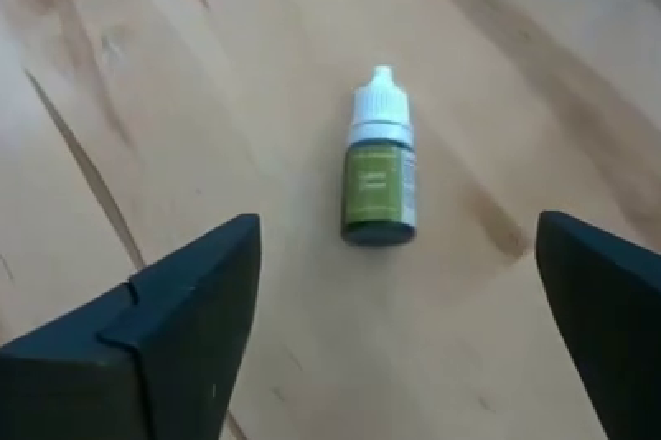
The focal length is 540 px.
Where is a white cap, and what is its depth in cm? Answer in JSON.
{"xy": [381, 98], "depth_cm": 14.2}
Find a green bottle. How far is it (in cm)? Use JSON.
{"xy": [381, 152], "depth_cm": 13.2}
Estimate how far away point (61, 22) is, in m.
0.164
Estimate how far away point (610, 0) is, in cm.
17.6
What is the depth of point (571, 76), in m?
0.164
